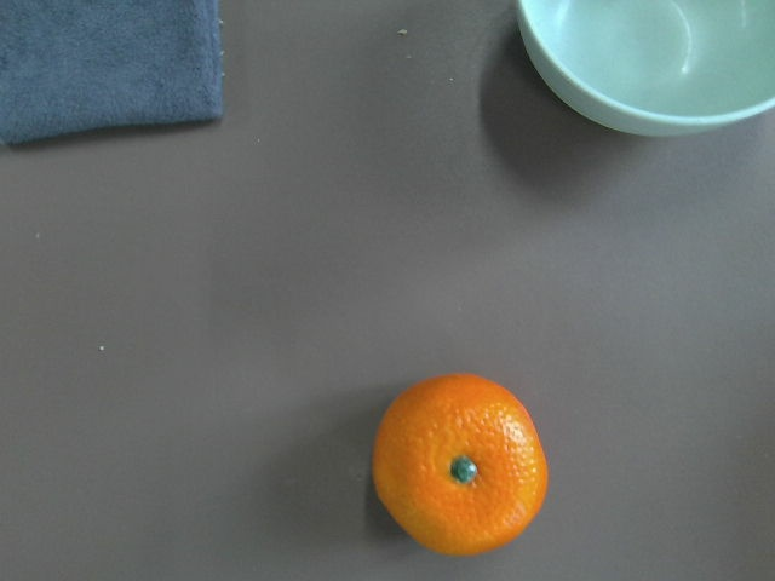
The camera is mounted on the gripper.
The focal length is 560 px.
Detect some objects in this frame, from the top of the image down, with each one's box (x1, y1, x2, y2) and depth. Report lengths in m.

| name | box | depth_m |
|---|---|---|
| blue cloth | [0, 0, 222, 144] | 0.258 |
| light green bowl | [517, 0, 775, 136] | 0.253 |

